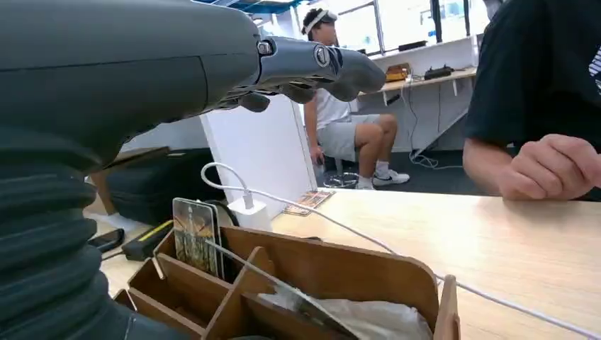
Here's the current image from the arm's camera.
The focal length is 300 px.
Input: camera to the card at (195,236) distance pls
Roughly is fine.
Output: 9 inches
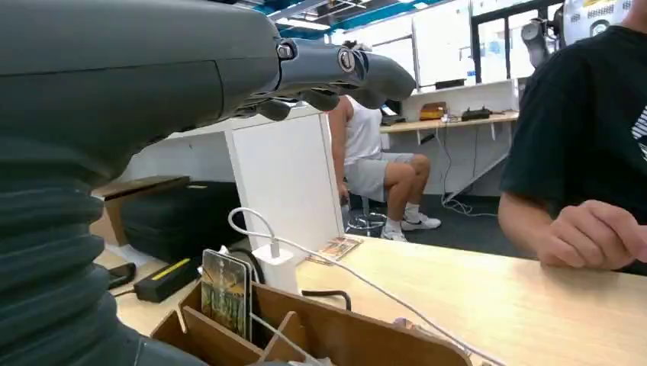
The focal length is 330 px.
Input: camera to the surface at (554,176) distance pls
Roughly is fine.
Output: 20 inches
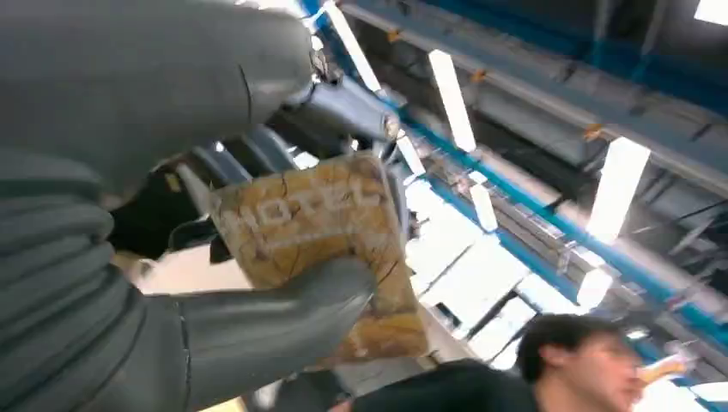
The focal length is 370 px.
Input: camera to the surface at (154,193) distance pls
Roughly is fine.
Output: 25 inches
